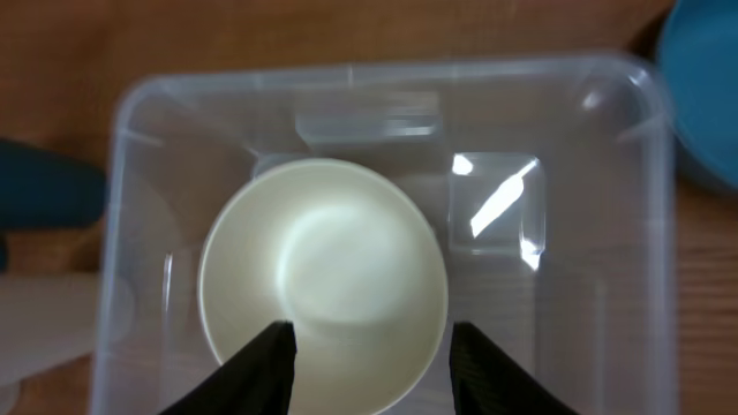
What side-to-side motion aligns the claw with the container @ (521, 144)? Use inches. 4.4 to the right
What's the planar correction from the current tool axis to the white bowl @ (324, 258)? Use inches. 1.3 to the left, then 3.3 down
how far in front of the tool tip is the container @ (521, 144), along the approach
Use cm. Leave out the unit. 19.3
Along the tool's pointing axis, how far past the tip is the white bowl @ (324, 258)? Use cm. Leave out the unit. 17.2
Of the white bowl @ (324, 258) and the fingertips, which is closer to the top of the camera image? the white bowl @ (324, 258)
